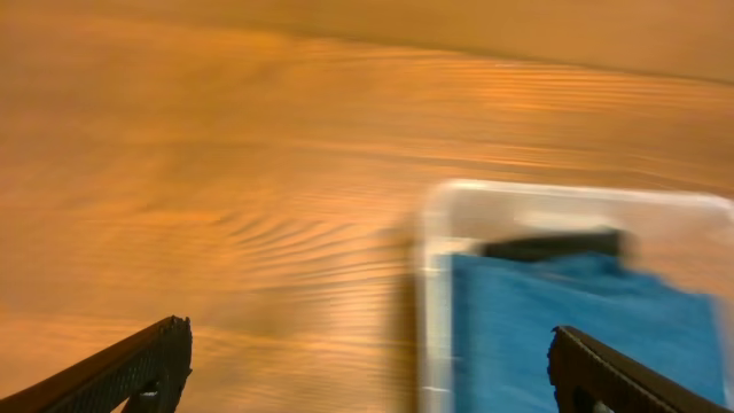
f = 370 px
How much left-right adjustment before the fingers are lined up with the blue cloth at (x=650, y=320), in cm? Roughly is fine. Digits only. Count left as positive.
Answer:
-23
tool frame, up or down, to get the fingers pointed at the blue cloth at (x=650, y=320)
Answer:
down
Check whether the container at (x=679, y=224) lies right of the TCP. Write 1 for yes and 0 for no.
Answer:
1
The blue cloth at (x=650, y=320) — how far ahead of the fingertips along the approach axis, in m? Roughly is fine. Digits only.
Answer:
0.16
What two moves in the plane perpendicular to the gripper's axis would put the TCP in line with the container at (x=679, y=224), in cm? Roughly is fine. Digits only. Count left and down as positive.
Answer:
[-29, 9]
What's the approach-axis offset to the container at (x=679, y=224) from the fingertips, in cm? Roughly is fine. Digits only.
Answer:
23
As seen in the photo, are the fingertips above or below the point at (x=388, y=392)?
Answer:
above
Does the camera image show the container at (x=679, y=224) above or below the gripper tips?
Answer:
above
